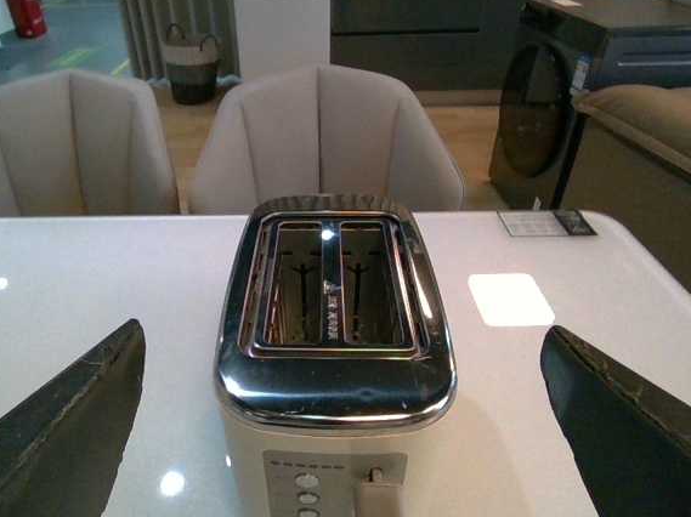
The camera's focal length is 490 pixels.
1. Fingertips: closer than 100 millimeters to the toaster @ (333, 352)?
no
